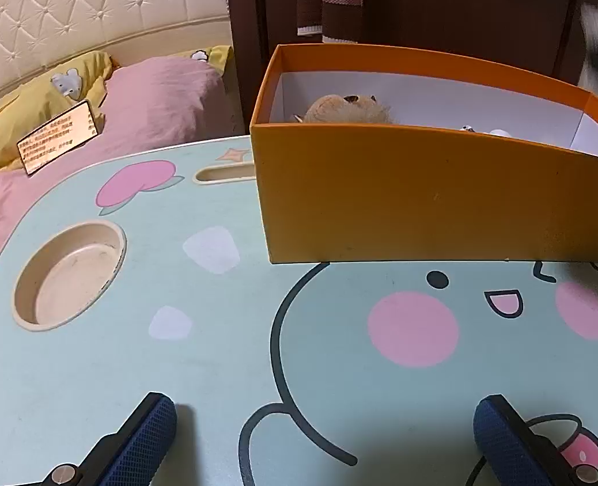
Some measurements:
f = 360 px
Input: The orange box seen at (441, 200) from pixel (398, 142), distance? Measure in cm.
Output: I'd say 3 centimetres.
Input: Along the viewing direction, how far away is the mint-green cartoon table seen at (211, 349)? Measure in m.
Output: 0.13 metres, roughly.
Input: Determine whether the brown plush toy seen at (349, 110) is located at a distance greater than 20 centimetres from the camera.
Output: no
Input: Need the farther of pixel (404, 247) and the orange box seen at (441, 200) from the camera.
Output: Pixel (404, 247) is more distant.
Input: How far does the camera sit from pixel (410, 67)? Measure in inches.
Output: I'd estimate 8 inches.
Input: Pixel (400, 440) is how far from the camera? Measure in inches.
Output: I'd say 4 inches.
